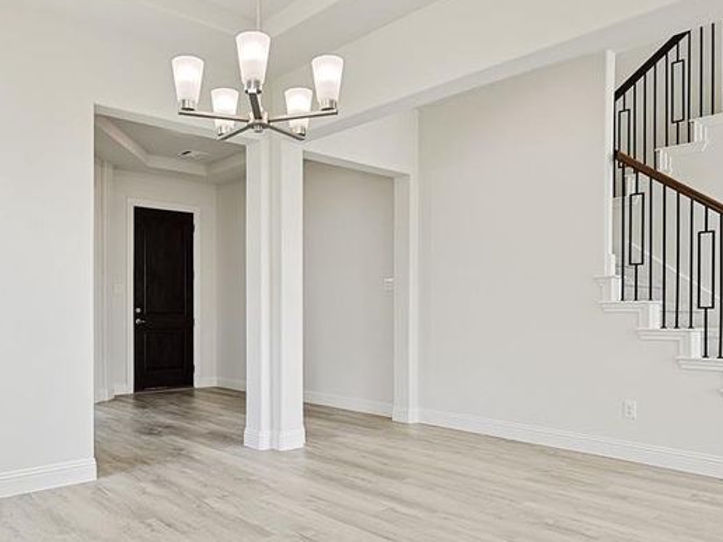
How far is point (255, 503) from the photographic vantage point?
3311mm

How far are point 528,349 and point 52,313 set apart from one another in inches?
149

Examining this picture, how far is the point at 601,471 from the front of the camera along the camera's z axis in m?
4.36

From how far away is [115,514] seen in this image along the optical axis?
3.01 m

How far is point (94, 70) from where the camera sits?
3.79 m

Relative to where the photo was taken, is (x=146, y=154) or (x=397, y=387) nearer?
(x=397, y=387)

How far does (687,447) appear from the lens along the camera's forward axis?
4.47 meters

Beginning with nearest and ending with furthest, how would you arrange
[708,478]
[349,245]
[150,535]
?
[150,535] < [708,478] < [349,245]

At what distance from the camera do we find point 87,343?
144 inches

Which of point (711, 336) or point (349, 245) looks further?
point (349, 245)

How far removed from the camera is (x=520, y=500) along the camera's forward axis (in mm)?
3598

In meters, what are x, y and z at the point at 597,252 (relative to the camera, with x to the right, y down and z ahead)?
(1.76, -0.12, 5.04)

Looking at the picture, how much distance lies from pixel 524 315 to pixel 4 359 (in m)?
4.04

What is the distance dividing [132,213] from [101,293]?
1.12 meters

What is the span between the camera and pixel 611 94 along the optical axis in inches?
200

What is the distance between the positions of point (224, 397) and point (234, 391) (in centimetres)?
51

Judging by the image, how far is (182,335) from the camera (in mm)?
8069

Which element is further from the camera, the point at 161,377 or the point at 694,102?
the point at 161,377

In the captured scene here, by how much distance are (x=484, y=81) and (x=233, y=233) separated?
5.14 metres

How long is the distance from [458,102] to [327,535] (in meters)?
4.36

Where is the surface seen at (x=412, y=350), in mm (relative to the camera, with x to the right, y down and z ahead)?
(477, 799, 6125)

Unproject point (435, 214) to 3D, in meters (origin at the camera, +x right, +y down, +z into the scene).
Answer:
(0.67, -0.52, 6.14)

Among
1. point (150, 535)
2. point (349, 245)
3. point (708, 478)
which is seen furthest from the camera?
point (349, 245)
